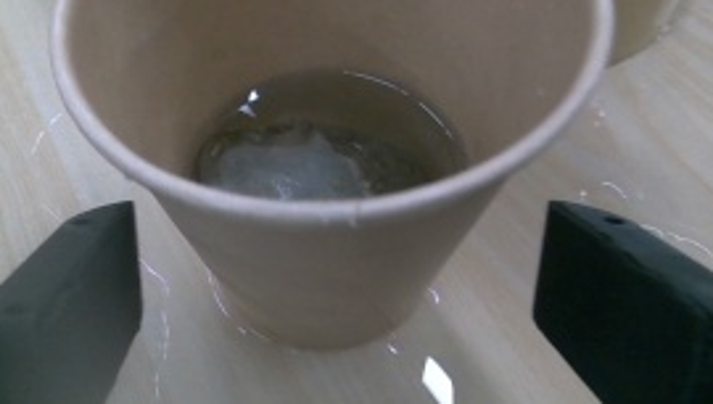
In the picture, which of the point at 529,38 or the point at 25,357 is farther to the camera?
the point at 529,38

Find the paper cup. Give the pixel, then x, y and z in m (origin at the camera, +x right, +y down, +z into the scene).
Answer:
(328, 109), at (-0.006, -0.019, 0.115)

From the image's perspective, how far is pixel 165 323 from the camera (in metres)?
0.135

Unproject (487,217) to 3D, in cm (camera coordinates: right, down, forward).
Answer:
(3.3, 0.4, 15.3)

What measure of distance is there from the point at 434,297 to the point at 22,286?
96 mm

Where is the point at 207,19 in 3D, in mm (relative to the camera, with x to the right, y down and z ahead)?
(-29, -35, 108)

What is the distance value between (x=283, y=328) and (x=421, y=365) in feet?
0.113

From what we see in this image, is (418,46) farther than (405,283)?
Yes

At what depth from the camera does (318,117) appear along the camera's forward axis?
0.372 feet

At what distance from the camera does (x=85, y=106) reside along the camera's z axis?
0.065m

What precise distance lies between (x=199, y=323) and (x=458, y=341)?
6.1cm

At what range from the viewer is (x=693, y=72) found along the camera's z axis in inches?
7.12

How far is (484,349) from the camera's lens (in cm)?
13.6

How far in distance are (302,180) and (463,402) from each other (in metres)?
0.061

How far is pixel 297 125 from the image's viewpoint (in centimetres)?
11.2

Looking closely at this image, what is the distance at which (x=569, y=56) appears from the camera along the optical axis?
0.081 metres

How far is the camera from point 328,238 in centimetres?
6.5
